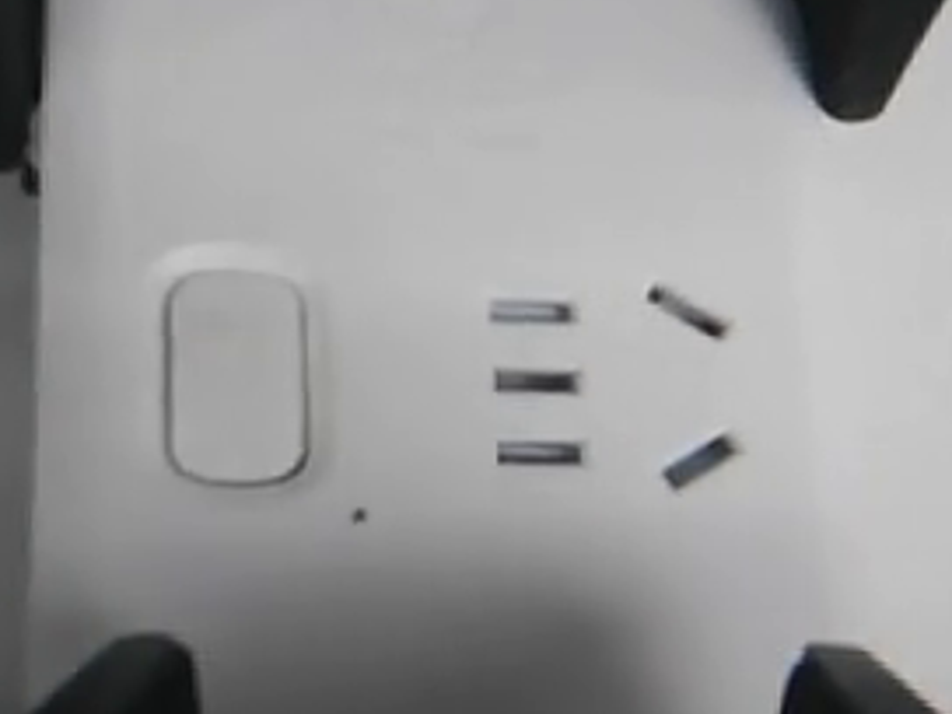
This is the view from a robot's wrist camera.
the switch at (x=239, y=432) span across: 11 mm
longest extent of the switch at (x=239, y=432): 18 mm
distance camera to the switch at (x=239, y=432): 141 mm
